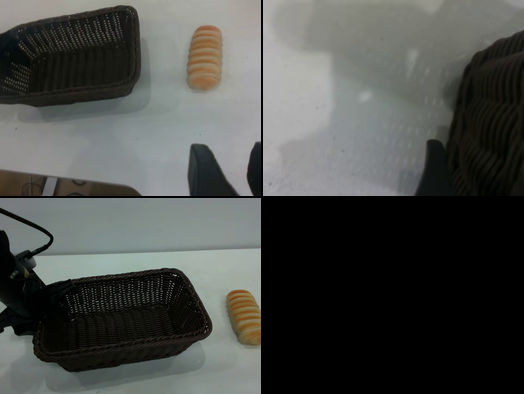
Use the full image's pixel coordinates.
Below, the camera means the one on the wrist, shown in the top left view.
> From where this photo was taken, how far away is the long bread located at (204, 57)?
around 474mm
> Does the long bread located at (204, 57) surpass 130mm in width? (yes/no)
no
